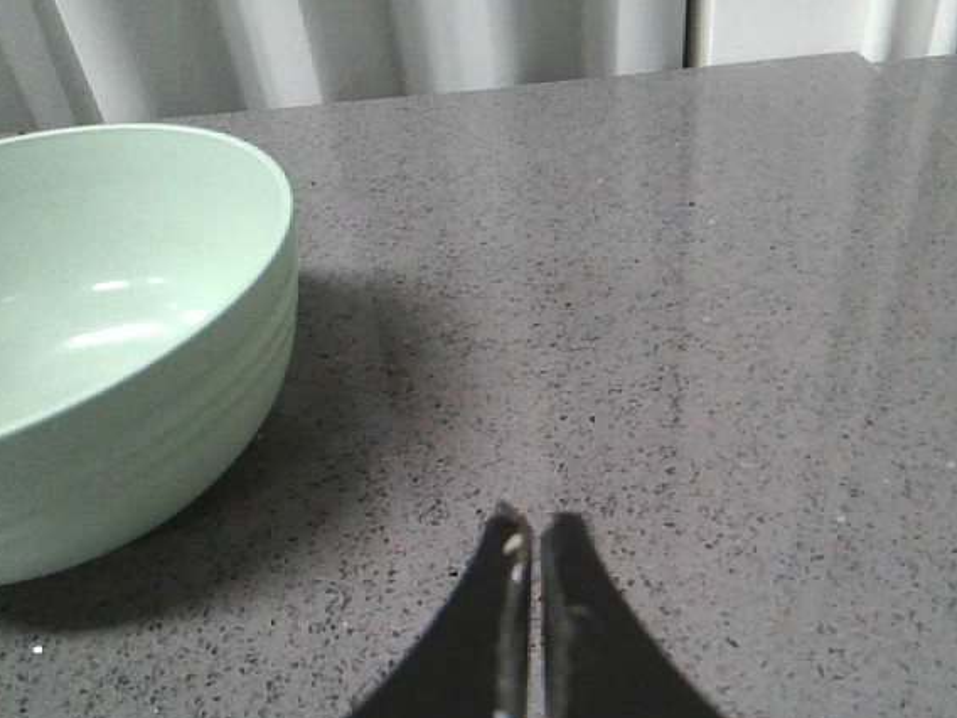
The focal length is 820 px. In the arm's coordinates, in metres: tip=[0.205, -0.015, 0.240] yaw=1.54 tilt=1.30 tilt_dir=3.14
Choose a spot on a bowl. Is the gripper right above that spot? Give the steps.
Bowl: pixel (122, 331)
Going straight down, the gripper lands: below the image
Error right in the image ≈ -0.185 m
Error up in the image ≈ 0.219 m
Image right, in the arm's axes = (cos(yaw), sin(yaw)) = (cos(1.54), sin(1.54)) = (0.031, 1.000)
Image up, in the arm's axes = (-sin(yaw), cos(yaw)) = (-1.000, 0.031)
Move = error right · image right + error up · image up = -0.185 · (0.031, 1.000) + 0.219 · (-1.000, 0.031) = (-0.225, -0.178) m
Goal = tip + move = (0.205, -0.015) + (-0.225, -0.178) = (-0.020, -0.193) m
Length of the move = √((-0.225)² + (-0.178)²) = 0.287 m
Lined up (within 0.02 m)? 0.287 ≥ 0.02, so no
